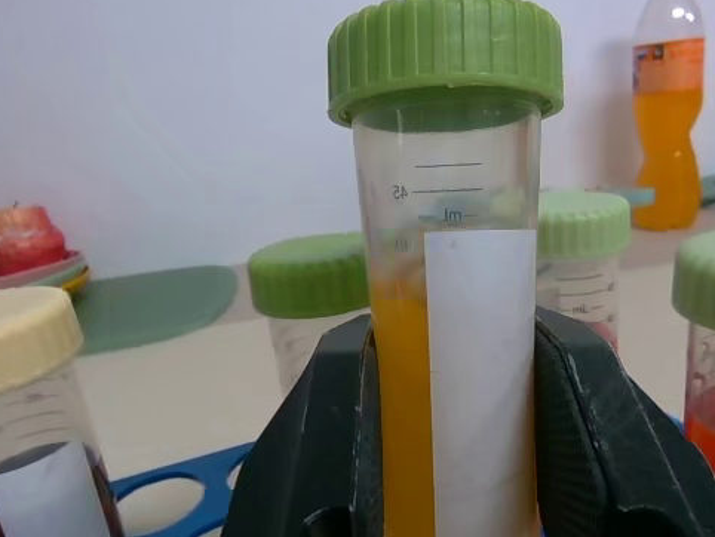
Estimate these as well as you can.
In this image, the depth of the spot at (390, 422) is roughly 0.084 m.
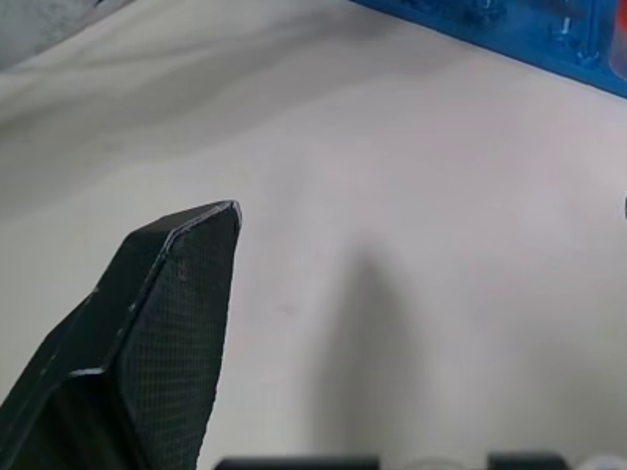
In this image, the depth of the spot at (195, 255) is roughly 0.086 m.
